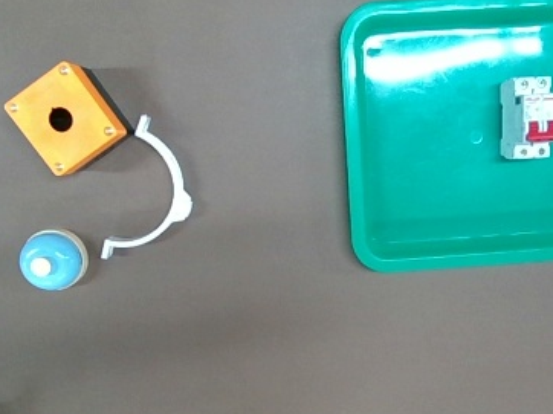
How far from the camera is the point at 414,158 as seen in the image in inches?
24.11

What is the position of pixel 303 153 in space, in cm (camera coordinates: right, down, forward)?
(2.9, -5.4, 61.6)

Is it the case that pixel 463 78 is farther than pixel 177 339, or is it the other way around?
pixel 177 339

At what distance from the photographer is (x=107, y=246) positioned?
62.1 cm

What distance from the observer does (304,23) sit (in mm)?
601

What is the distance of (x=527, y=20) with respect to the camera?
1.923ft

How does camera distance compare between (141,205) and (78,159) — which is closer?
(78,159)

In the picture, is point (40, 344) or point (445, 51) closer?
point (445, 51)

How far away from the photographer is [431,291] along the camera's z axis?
62.8 centimetres

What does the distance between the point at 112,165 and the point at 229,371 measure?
0.253 m

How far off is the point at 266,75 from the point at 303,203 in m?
0.134

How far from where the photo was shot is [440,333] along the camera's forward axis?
2.080ft

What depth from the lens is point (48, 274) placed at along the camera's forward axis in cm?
60.2

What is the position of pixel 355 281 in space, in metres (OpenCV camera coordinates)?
(0.085, 0.081, 0.631)

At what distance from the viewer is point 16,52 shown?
618 millimetres

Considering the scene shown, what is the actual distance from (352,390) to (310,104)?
315mm

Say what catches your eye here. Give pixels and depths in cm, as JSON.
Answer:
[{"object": "green tray", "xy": [507, 237], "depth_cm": 61.1}]

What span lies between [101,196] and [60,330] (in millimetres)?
156
